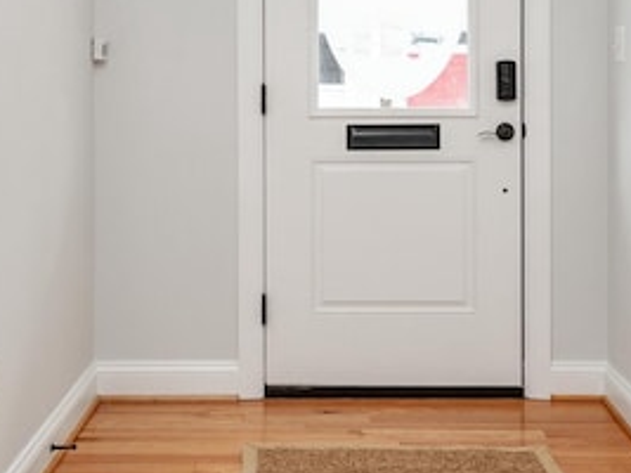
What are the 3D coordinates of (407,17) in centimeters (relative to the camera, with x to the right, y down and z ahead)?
(33, -77, 372)

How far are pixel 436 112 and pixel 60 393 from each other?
61.9 inches

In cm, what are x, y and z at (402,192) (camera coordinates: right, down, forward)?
(31, -16, 380)

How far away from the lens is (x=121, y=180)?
12.4 ft

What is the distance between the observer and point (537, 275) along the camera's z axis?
3809mm

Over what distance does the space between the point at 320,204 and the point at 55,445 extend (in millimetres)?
1212

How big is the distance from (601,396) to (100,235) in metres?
1.86

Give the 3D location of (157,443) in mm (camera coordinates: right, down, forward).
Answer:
(-492, 636, 3397)

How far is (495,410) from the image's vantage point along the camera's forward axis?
12.3ft

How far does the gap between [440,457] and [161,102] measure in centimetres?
153

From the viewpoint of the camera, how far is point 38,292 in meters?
3.06

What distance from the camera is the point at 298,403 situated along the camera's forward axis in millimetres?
3819

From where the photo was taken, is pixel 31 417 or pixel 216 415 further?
pixel 216 415

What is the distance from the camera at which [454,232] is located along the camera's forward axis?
3811 millimetres

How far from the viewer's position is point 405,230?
381 centimetres

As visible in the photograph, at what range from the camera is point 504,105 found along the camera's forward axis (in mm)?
3748

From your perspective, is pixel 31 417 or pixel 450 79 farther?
pixel 450 79

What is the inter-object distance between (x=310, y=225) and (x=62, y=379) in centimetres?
101

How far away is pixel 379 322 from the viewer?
152 inches

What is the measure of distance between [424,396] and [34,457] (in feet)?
4.79

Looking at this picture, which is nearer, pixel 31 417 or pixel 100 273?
pixel 31 417
